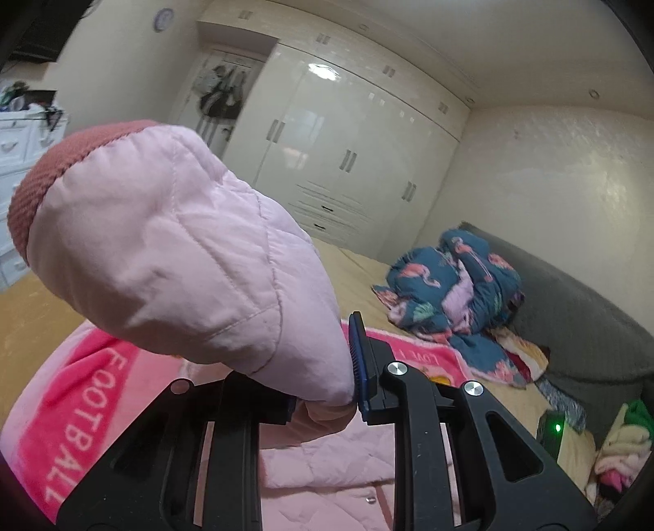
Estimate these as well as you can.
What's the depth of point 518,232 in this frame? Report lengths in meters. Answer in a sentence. The camera is 1.66 m from point 518,232.
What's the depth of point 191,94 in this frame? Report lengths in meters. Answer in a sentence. The camera is 2.25 m from point 191,94.
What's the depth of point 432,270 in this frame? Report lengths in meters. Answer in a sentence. The camera is 1.14 m from point 432,270.
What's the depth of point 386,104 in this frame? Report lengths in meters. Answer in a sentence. The camera is 2.28 m from point 386,104.
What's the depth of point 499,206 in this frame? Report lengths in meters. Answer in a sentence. The camera is 1.90 m from point 499,206.
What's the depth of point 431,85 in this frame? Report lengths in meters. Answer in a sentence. The camera is 2.25 m from point 431,85.
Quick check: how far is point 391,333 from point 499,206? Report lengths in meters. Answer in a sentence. My estimate is 1.89 m.
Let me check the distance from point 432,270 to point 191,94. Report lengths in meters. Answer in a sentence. It's about 3.20 m.
